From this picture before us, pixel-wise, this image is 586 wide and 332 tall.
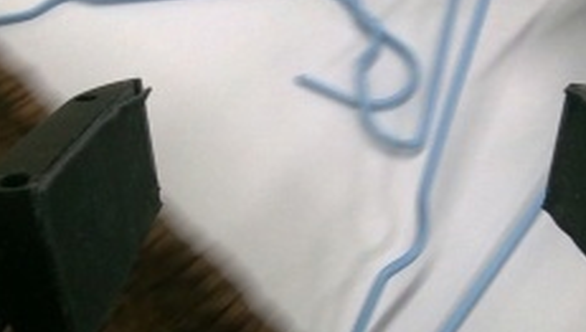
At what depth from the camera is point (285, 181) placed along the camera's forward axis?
25.7 cm

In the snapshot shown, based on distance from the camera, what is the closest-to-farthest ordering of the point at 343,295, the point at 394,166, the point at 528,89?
the point at 343,295 < the point at 394,166 < the point at 528,89

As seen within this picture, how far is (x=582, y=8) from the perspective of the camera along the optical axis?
1.013 feet

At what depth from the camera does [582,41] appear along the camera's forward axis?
297mm

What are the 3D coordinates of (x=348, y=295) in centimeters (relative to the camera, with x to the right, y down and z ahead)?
(2.4, 5.4, 22.9)

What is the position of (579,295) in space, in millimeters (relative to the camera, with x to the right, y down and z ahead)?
(122, 55, 226)

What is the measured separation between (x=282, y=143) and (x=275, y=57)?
0.06 metres

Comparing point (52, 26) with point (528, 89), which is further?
point (52, 26)

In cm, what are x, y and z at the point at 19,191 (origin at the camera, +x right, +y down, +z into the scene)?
(-3.4, 0.3, 7.0)

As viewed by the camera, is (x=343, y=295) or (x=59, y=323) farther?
(x=343, y=295)

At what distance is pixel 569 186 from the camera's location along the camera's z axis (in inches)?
3.96

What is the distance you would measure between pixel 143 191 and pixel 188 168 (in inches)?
6.27

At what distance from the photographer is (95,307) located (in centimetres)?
8.5

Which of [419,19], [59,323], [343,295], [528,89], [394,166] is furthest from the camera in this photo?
[419,19]

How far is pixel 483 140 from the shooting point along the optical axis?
0.27m

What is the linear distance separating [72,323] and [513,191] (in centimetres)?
21.9

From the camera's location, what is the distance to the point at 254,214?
9.78 inches

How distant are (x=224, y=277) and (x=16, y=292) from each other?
40 millimetres

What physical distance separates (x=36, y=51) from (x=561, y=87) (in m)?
0.28

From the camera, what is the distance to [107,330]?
0.720 feet

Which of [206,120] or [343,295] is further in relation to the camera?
[206,120]

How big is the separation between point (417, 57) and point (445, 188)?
8.0cm

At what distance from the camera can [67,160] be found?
0.08 m
